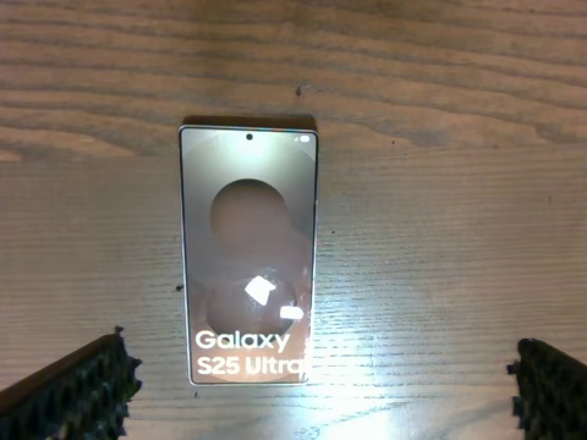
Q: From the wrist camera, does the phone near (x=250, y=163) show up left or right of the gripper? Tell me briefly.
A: Left, I think.
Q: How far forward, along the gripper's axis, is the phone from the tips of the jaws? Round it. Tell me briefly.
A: 14 cm from the fingertips.
